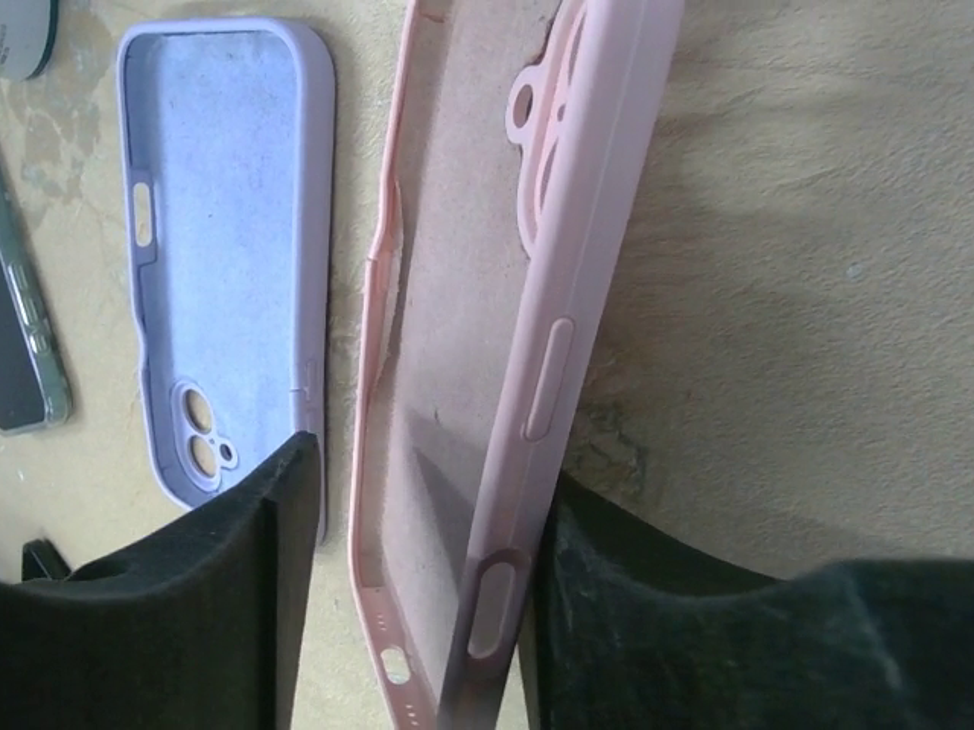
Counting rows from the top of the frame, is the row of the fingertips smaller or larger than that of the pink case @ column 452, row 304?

larger

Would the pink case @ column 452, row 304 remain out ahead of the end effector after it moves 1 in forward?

no

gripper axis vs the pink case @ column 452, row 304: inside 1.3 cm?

no

